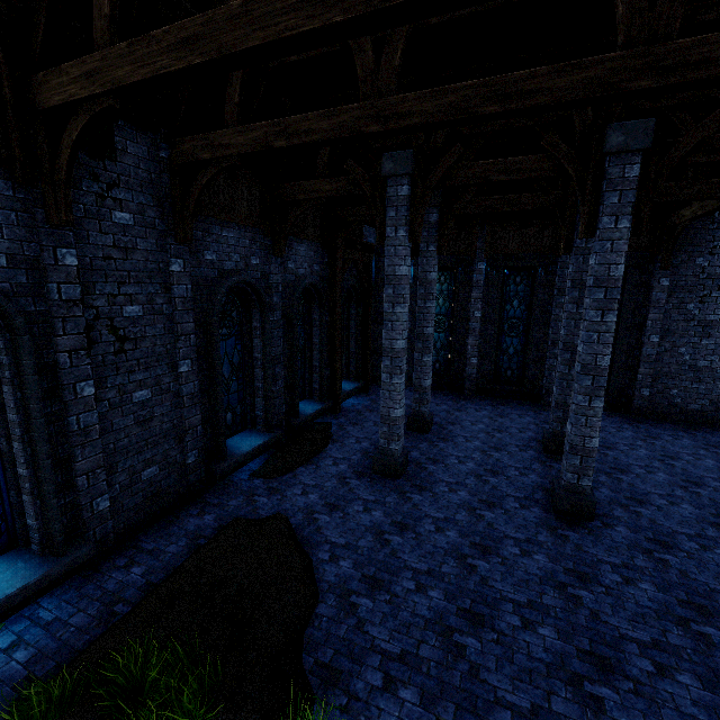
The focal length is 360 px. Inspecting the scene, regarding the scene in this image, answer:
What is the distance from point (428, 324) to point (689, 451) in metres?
8.40

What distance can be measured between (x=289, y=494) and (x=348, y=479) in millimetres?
1437

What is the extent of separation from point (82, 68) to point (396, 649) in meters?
7.89

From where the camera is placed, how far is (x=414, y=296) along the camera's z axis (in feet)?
52.4

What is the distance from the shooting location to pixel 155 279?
648cm

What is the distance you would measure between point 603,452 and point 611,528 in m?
3.92

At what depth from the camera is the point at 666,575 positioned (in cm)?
588

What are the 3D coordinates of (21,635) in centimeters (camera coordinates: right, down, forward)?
(-442, 360, 471)

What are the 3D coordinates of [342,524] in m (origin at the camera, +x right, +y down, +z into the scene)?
(-0.34, 3.20, 7.00)

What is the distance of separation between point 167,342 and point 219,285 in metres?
1.70

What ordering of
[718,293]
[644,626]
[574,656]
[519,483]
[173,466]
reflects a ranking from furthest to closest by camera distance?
1. [718,293]
2. [519,483]
3. [173,466]
4. [644,626]
5. [574,656]

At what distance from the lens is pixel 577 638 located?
479 cm

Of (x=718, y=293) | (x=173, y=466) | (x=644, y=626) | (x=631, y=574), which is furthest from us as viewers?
(x=718, y=293)

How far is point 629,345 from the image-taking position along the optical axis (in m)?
13.2

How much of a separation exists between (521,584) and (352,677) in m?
2.98

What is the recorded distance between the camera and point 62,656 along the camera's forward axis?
445 cm

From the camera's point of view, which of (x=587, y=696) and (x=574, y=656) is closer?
(x=587, y=696)

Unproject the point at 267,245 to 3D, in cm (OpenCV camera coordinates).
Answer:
(-238, -293, 923)

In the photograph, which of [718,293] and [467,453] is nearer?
[467,453]

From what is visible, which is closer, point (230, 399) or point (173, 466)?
point (173, 466)

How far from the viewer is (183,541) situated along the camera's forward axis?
6.47 metres

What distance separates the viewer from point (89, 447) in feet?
18.5

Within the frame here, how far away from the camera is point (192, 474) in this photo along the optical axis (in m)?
7.59
